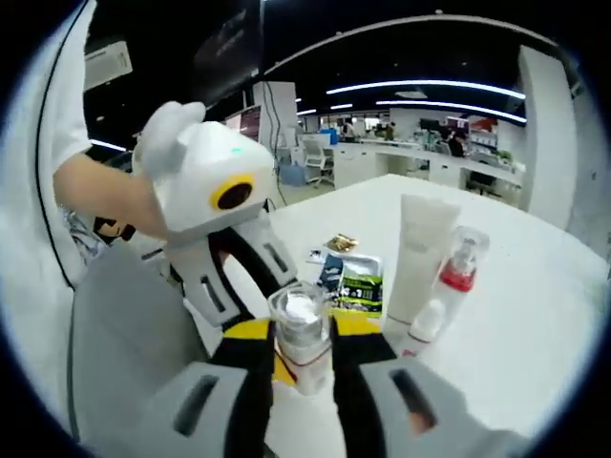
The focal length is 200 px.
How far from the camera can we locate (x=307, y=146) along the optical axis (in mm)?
3510

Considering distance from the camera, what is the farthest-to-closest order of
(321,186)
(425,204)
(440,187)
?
(321,186)
(440,187)
(425,204)

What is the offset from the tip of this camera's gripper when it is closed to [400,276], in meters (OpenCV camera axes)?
(0.094, -0.003, 0.068)

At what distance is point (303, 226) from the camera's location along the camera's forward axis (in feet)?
1.824

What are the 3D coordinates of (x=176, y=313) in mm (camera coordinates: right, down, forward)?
(-227, 152, 279)

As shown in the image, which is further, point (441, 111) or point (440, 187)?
point (441, 111)

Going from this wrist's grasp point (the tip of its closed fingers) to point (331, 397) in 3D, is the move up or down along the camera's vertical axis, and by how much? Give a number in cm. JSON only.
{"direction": "down", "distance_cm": 13.2}

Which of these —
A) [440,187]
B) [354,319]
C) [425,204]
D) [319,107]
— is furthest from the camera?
[319,107]

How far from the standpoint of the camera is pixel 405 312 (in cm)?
19.8

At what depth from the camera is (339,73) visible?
12.301ft

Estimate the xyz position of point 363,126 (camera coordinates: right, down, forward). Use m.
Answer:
(1.566, -2.679, 4.630)

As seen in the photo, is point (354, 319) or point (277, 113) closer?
point (354, 319)

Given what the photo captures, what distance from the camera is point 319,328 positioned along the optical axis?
0.098 m

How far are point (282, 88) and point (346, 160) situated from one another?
2835 mm

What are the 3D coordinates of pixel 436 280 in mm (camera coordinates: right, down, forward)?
(130, 51, 160)

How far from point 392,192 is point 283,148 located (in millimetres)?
3531

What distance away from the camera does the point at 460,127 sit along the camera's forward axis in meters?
2.969

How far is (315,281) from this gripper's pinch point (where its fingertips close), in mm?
226

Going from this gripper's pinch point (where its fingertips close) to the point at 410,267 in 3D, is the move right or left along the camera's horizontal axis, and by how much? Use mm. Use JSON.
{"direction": "right", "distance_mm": 98}

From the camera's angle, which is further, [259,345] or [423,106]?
[423,106]

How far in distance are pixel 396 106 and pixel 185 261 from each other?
5.886 m

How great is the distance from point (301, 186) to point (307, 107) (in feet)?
10.078

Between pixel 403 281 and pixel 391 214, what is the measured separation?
17.24 inches

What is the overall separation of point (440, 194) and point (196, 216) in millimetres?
945

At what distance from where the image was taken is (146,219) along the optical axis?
12.6 cm

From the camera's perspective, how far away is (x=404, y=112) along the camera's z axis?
165.14 inches

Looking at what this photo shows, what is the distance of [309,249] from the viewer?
0.447 metres
